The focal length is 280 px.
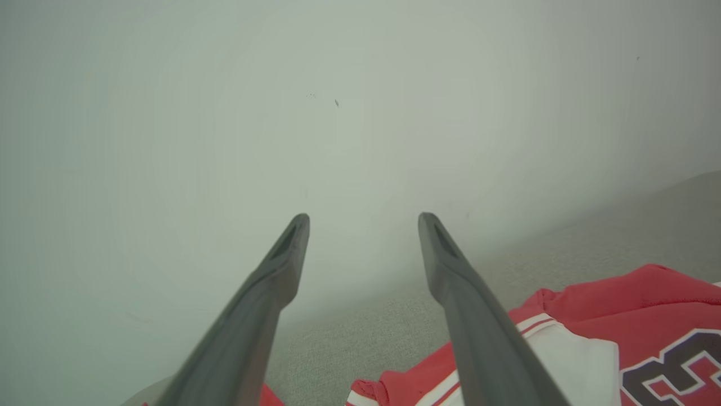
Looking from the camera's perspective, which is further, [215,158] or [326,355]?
[215,158]

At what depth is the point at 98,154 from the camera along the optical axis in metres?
0.332

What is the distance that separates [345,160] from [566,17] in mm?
397

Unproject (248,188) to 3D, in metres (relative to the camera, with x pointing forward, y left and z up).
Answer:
(0.378, 0.153, 0.009)

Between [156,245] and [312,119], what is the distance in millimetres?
280

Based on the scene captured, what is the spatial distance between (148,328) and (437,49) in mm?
594

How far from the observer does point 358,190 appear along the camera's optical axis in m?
0.409

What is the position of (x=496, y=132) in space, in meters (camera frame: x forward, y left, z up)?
(0.423, -0.214, 0.098)

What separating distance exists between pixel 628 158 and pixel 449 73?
1.317ft

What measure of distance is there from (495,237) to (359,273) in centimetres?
24.9

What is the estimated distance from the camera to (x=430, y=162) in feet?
1.369

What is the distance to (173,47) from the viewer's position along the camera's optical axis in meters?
0.318

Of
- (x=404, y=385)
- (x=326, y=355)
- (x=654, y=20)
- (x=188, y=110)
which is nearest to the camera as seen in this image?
(x=404, y=385)

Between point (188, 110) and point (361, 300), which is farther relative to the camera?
point (361, 300)

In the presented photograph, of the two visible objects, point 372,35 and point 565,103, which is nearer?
point 372,35

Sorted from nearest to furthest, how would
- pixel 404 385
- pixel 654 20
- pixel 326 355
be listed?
pixel 404 385, pixel 326 355, pixel 654 20

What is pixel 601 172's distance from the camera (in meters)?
0.484

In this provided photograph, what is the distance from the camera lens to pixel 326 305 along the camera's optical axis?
0.455 m

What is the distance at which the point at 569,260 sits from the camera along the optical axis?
358mm

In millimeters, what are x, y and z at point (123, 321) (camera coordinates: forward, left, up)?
(398, 357, -192)

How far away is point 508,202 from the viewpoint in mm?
465

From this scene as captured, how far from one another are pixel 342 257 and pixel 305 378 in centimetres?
18.5

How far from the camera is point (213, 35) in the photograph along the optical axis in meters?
0.322
